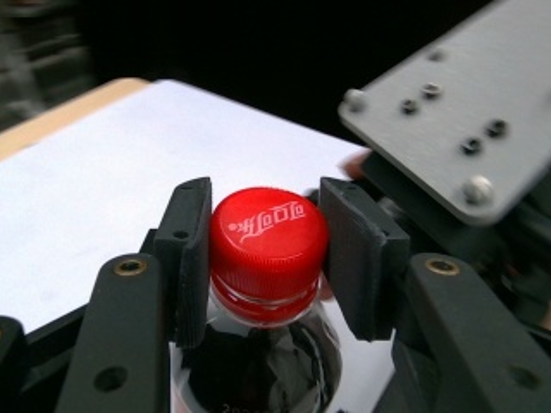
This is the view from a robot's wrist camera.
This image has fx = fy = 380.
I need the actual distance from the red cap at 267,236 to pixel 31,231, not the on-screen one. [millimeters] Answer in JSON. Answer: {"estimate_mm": 363}
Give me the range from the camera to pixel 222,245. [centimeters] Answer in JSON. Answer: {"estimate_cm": 9.1}
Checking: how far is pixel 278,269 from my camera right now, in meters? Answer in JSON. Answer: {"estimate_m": 0.088}
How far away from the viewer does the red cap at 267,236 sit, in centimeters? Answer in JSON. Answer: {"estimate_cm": 9.4}
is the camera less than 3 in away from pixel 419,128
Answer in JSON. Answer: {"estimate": false}
